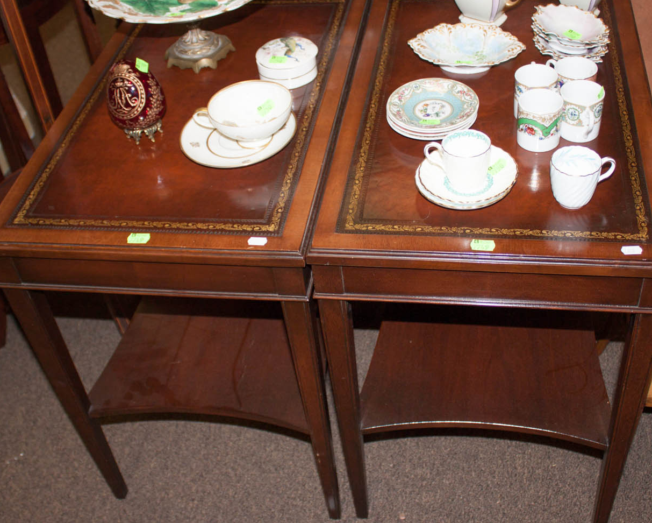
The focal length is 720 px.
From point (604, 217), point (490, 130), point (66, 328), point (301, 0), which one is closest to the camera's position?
point (604, 217)

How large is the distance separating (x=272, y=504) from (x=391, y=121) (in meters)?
0.88

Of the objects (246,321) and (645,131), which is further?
(246,321)

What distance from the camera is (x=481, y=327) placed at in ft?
5.07

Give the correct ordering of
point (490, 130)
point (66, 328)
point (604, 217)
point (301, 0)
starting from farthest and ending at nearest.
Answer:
1. point (66, 328)
2. point (301, 0)
3. point (490, 130)
4. point (604, 217)

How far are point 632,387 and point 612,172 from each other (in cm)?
35

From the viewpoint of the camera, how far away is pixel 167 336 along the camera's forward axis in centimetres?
163

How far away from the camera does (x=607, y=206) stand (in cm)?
107

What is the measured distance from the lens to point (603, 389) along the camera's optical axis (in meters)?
1.38

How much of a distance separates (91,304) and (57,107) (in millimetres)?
592

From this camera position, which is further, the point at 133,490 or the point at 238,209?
the point at 133,490

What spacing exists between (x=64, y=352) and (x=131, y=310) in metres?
0.53

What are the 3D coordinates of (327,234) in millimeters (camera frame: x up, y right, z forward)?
(40, 2, 1073)

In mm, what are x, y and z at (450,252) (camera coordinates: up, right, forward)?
(13, 176, 1022)

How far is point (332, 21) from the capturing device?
1560mm

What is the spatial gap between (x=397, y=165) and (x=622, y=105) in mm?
422

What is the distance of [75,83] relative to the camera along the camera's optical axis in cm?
288

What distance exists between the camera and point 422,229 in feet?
3.50

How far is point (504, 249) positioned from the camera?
3.34 feet

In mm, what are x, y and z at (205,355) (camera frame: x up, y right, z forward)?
(-202, -260, 1565)

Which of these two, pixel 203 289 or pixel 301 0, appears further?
pixel 301 0

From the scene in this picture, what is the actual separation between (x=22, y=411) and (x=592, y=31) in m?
1.60

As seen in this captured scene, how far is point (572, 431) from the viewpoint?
51.7 inches
